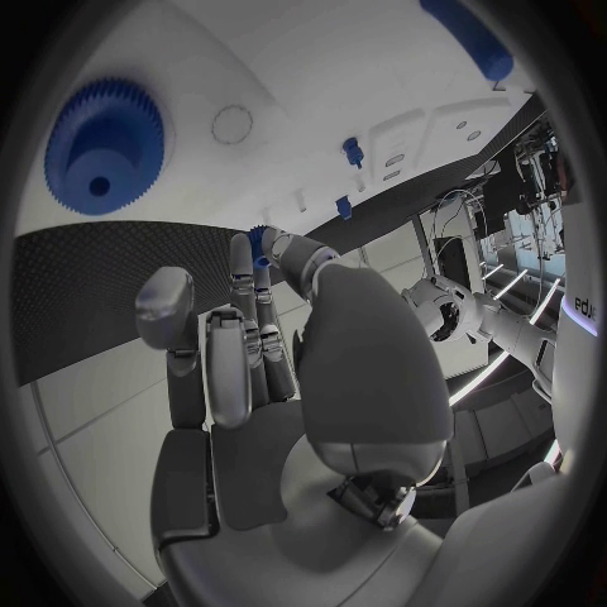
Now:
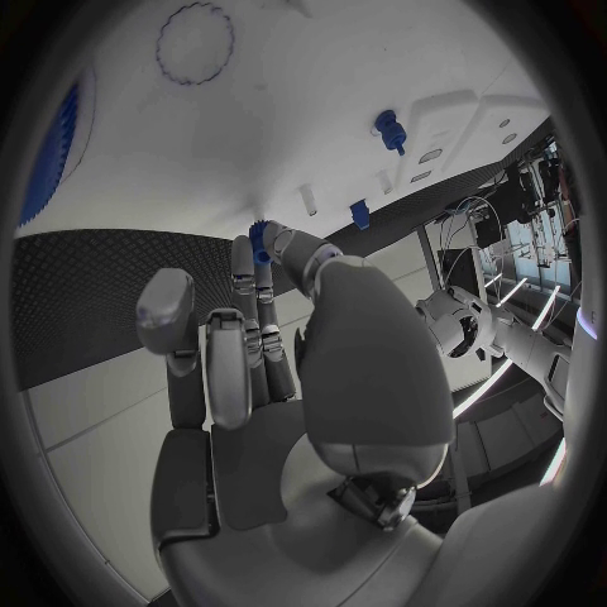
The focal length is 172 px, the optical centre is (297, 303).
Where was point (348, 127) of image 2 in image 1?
[323, 152]
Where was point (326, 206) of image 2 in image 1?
[314, 203]
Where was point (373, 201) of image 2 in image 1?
[352, 197]
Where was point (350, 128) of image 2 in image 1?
[325, 152]
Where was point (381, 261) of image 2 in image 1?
[375, 250]
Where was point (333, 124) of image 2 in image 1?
[312, 152]
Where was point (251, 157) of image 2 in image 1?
[259, 176]
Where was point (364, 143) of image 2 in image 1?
[337, 159]
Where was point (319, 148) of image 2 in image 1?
[304, 167]
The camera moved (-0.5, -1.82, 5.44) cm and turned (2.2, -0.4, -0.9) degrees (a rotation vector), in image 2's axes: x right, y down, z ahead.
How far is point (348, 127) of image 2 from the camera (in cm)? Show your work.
Same point in image 1: (323, 152)
Lens distortion: too large to triangulate
Depth by eye ≈ 7.9 cm
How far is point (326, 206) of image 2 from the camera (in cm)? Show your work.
Same point in image 1: (314, 203)
Lens distortion: too large to triangulate
Depth by eye ≈ 17.5 cm
